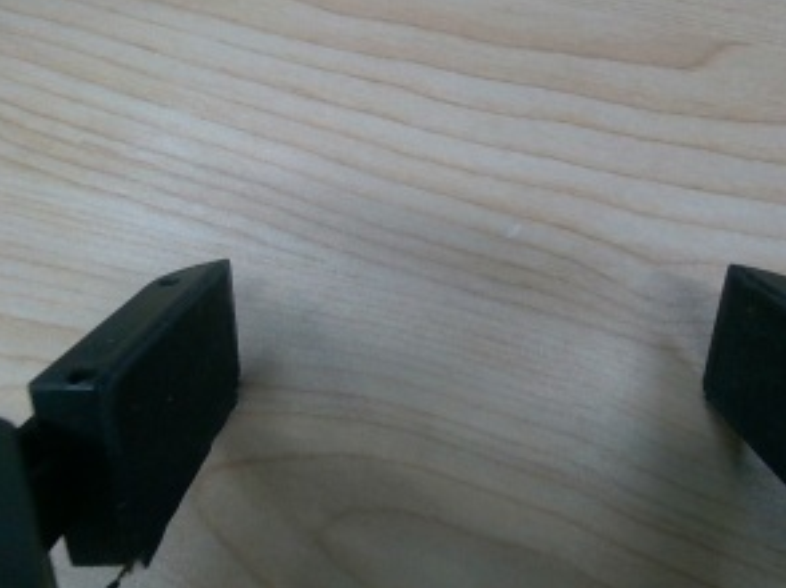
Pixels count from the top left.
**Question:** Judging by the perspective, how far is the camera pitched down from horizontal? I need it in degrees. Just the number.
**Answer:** 67

